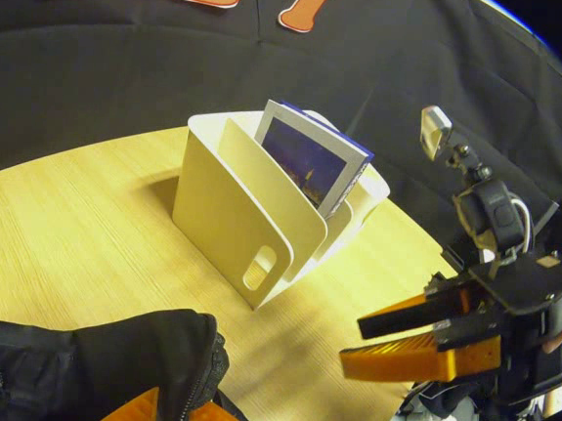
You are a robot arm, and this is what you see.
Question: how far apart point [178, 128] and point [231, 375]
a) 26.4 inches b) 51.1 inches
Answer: a

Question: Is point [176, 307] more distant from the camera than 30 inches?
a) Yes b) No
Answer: b

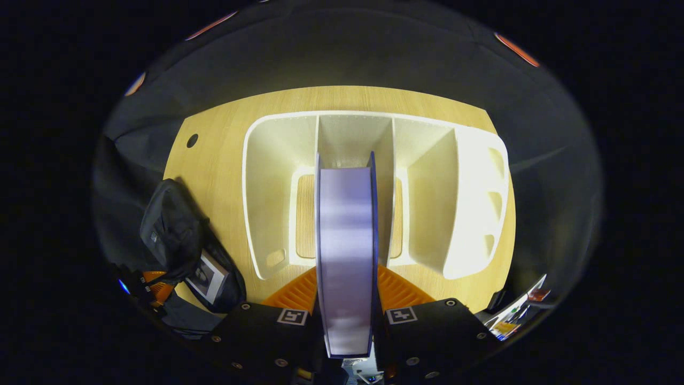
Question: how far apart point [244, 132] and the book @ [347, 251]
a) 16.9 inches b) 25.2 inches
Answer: a

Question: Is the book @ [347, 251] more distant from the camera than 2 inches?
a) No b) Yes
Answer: b

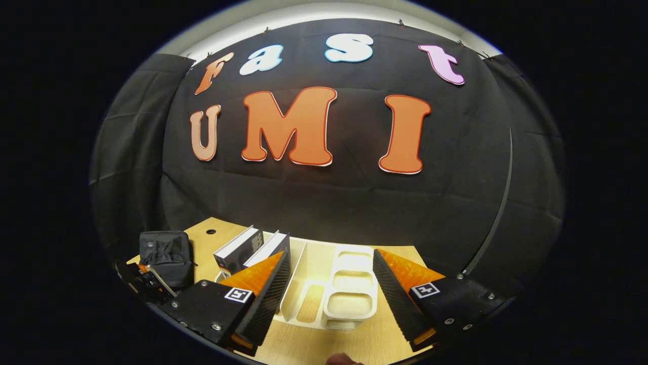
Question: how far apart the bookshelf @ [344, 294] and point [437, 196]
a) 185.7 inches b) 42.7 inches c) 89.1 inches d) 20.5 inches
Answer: d

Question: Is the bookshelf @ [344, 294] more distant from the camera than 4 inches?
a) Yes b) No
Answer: a

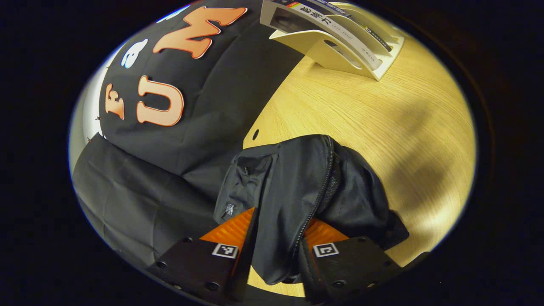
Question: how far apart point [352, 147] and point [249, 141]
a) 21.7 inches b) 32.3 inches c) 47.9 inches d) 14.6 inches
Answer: a

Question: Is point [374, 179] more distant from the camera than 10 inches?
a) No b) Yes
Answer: a

